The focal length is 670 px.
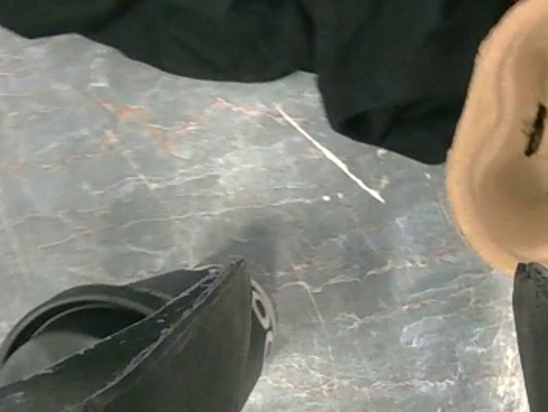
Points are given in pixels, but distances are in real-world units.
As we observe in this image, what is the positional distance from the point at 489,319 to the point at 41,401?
268 mm

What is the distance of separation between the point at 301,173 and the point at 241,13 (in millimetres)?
80

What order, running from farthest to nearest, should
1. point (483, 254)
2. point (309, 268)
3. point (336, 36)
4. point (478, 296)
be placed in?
1. point (309, 268)
2. point (478, 296)
3. point (336, 36)
4. point (483, 254)

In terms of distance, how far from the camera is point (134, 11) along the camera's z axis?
327 millimetres

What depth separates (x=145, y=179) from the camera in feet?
1.165

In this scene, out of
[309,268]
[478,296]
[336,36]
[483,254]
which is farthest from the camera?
[309,268]

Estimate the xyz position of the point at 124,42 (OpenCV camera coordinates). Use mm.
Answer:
(-70, -78, 338)

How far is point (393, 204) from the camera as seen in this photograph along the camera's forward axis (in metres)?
0.319

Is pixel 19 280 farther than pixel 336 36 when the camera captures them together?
Yes

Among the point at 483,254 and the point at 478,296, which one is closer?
the point at 483,254

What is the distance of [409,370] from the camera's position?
0.327 metres

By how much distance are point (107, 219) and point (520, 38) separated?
23.0 centimetres

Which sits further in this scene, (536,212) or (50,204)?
(50,204)

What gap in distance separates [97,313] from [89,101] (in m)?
0.151

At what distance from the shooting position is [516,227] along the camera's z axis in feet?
0.779

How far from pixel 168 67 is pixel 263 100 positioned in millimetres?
48

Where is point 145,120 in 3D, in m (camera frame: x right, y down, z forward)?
(-0.063, -0.043, 0.351)

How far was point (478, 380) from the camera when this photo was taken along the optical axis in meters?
0.318

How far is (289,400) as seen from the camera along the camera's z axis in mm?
347

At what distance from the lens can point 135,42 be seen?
33.6 cm

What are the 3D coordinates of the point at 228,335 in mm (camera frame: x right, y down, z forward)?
(-8, 25, 132)

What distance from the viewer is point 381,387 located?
1.091ft

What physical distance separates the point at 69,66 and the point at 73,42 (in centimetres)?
1.2
